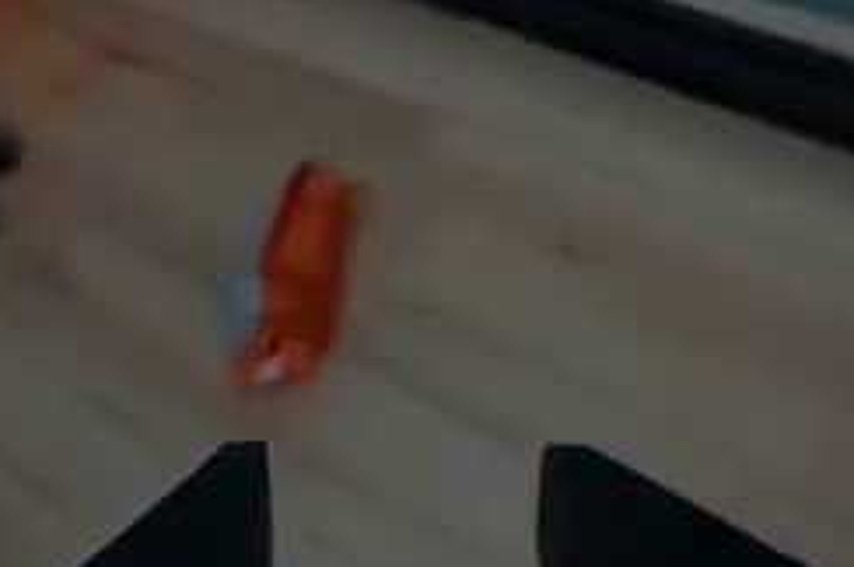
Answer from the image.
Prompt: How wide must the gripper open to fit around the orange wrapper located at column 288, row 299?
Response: I'd say 2.9cm.

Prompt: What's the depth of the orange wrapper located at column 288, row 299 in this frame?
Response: Approximately 37.7cm.

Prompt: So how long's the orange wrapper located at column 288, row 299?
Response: About 7.5cm, I think.

